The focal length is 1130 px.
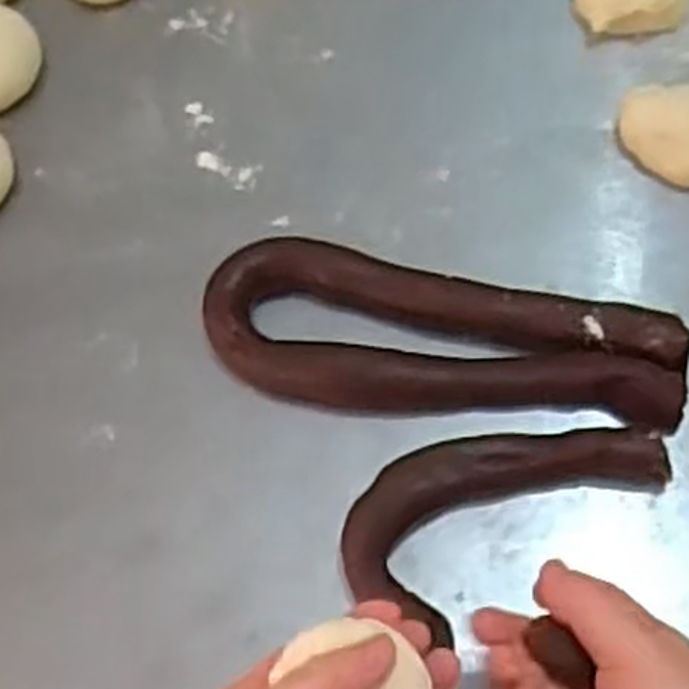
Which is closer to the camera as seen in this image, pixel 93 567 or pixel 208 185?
pixel 93 567

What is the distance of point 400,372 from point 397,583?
0.111 metres

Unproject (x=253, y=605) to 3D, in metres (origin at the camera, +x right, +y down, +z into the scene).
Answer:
(-0.044, 0.126, 0.539)

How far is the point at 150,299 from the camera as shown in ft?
1.990

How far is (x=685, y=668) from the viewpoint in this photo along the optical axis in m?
0.422

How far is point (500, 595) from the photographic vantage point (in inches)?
21.20

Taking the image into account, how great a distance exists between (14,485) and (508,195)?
30.7 cm

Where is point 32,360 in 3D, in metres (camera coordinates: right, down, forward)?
(-0.164, 0.009, 0.603)

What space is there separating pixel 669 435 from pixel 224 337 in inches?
9.10

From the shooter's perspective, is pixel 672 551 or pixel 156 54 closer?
pixel 672 551

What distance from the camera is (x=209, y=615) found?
0.539 m

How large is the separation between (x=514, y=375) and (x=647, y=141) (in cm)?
16.3

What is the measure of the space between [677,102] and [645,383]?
168 millimetres

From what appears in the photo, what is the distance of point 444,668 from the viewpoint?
1.421 ft

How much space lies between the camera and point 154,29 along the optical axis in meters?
0.689

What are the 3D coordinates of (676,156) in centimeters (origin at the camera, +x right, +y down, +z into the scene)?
(18.1, -10.2, 61.4)

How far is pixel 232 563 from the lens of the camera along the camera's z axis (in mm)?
546

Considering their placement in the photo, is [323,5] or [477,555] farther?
[323,5]

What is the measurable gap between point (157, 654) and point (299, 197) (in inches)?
10.23

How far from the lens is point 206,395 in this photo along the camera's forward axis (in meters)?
0.579

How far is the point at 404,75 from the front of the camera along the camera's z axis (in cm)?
67.0
